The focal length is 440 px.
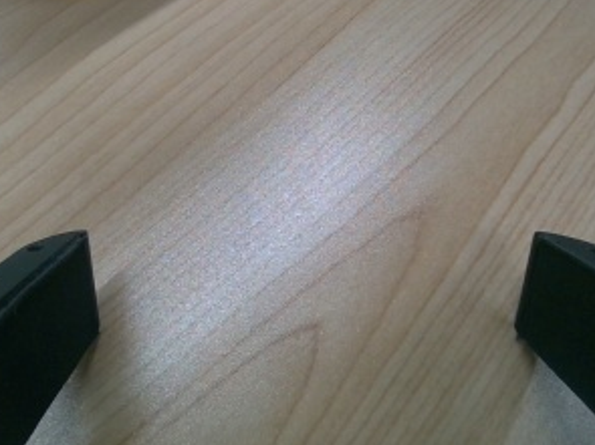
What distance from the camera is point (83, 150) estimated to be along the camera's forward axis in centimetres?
11.5

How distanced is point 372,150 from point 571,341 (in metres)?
0.065

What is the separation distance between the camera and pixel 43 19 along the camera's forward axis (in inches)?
5.36

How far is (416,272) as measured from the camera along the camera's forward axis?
106 mm

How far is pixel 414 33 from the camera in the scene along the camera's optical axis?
0.468ft

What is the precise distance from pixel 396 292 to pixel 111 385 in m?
0.066

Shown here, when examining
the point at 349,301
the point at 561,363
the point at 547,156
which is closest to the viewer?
the point at 561,363

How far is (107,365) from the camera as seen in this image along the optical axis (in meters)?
0.092

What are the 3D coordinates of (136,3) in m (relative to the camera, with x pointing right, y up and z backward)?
(-0.054, 0.074, -0.142)

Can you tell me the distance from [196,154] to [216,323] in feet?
0.153

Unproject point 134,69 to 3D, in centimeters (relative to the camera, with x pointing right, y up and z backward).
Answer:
(-5.0, 4.7, -12.9)

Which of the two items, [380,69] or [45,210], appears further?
[380,69]

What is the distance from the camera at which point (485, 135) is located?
0.126m

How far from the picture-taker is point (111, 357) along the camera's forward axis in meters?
0.092

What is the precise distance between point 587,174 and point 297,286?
0.278ft

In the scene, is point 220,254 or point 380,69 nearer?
point 220,254

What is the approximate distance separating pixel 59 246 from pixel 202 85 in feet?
0.235

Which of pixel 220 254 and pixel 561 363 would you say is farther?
pixel 220 254

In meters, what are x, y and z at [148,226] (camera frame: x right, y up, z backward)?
(-0.037, -0.001, -0.107)

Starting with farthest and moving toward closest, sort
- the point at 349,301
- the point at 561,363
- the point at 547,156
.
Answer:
1. the point at 547,156
2. the point at 349,301
3. the point at 561,363

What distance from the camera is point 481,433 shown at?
3.59 inches

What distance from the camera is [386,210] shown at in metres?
0.113

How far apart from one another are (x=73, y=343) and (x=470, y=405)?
8.0 cm
